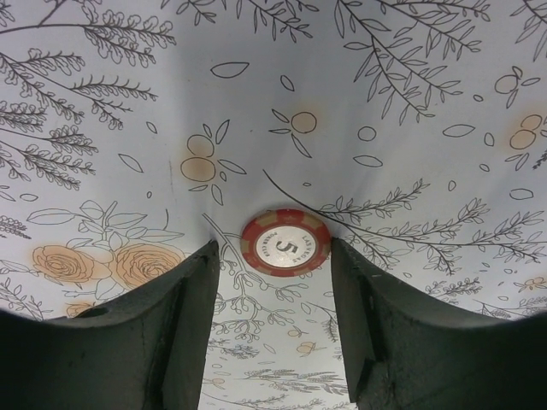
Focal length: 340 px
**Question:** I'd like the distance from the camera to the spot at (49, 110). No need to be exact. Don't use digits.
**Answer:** four inches

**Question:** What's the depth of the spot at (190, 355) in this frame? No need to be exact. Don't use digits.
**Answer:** four inches

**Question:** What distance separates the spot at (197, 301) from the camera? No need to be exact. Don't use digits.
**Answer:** four inches

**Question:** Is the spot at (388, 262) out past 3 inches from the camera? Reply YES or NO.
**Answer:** YES

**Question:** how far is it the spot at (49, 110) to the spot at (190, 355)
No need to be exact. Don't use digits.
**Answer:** four inches

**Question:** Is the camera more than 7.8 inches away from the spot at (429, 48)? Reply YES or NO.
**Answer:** NO

